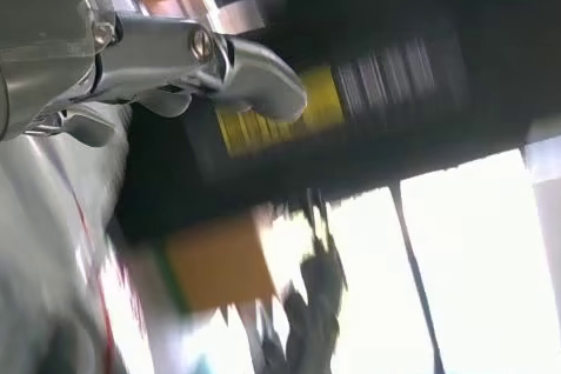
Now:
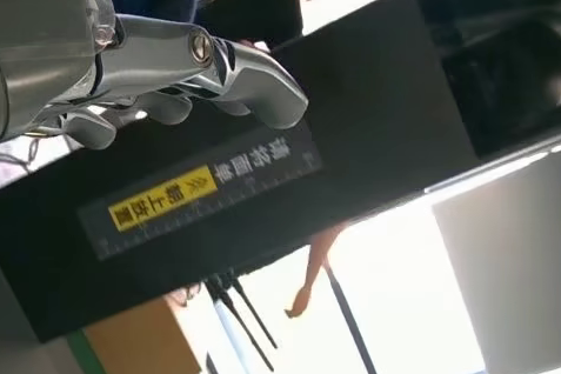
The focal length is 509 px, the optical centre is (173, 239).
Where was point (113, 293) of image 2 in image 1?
[211, 205]
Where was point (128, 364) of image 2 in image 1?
[207, 285]
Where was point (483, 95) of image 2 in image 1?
out of view
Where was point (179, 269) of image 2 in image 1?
[285, 188]
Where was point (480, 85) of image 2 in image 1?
out of view
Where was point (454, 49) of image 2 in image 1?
out of view
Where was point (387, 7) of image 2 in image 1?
out of view
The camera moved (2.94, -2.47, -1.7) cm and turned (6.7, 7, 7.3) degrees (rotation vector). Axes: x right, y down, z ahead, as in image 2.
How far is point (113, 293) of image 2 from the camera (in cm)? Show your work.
Same point in image 1: (211, 205)
Lens distortion: small
Without the rotation = (211, 205) rotated by (-6.7, -7, -7.3) degrees = (148, 264)
Parallax in x = 148 - 113 = 35 px
Pixels from centre = 148 - 173 = -25 px
Depth = (focal length * move right - pixels from centre * move ahead) / parallax = (509 * 2.94 - (-25) * (-1.7)) / 35 = (1496.46 - 42.5) / 35 = 1453.96 / 35 = 41.5 cm
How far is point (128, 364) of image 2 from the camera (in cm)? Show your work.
Same point in image 1: (207, 285)
Lens distortion: small
Without the rotation = (207, 285) rotated by (-6.7, -7, -7.3) degrees = (154, 345)
Parallax in x = 154 - 128 = 26 px
Pixels from centre = 154 - 173 = -19 px
Depth = (focal length * move right - pixels from centre * move ahead) / parallax = (509 * 2.94 - (-19) * (-1.7)) / 26 = (1496.46 - 32.3) / 26 = 1464.16 / 26 = 56.3 cm
